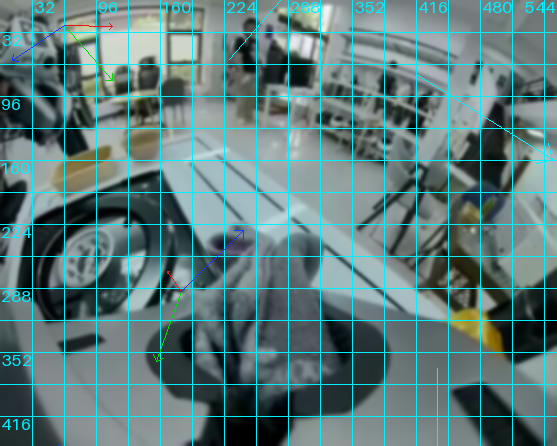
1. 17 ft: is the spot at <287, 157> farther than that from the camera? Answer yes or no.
No
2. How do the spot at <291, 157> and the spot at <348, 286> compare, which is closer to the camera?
The spot at <348, 286>
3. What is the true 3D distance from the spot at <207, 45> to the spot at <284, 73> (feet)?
Approx. 9.9 ft
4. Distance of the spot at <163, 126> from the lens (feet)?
Approx. 7.8 ft
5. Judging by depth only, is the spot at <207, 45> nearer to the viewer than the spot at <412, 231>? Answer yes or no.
No
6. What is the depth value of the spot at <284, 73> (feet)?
Approx. 7.0 ft
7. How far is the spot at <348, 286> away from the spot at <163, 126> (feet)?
Approx. 11.4 ft
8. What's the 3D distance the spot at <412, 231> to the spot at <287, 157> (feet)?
Approx. 5.7 ft
